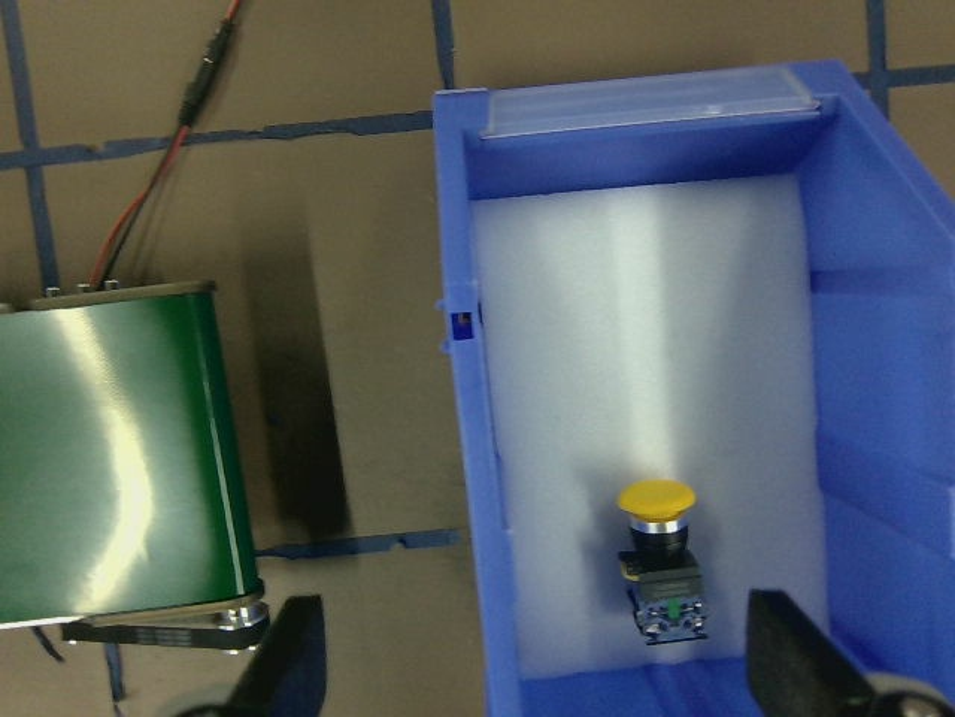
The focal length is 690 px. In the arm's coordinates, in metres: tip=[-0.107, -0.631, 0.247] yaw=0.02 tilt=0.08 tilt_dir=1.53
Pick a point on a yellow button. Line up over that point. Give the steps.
Yellow button: pixel (654, 501)
Spot straight below the gripper: (502, 452)
Offset right in the picture ~ 0.077 m
Offset up in the picture ~ -0.023 m
Picture right, in the arm's axes = (cos(yaw), sin(yaw)) = (cos(0.02), sin(0.02)) = (1.000, 0.020)
Picture up, in the arm's axes = (-sin(yaw), cos(yaw)) = (-0.020, 1.000)
Move = offset right * picture right + offset up * picture up = 0.077 * (1.000, 0.020) + (-0.023) * (-0.020, 1.000) = (0.077, -0.021) m
New position = tip + move = (-0.107, -0.631) + (0.077, -0.021) = (-0.030, -0.652) m
Length of the move = sqrt(0.077**2 + (-0.021)**2) = 0.080 m
Lined up before the move (within 0.02 m)? 0.080 >= 0.02, so no
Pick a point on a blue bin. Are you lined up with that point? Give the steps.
Blue bin: pixel (881, 223)
Spot straight below the gripper: (502, 452)
Offset right in the picture ~ 0.166 m
Offset up in the picture ~ 0.109 m
Picture right, in the arm's axes = (cos(yaw), sin(yaw)) = (cos(0.02), sin(0.02)) = (1.000, 0.020)
Picture up, in the arm's axes = (-sin(yaw), cos(yaw)) = (-0.020, 1.000)
Move = offset right * picture right + offset up * picture up = 0.166 * (1.000, 0.020) + 0.109 * (-0.020, 1.000) = (0.164, 0.112) m
New position = tip + move = (-0.107, -0.631) + (0.164, 0.112) = (0.057, -0.519) m
Length of the move = sqrt(0.164**2 + 0.112**2) = 0.199 m
Lined up (within 0.02 m)? 0.199 >= 0.02, so no
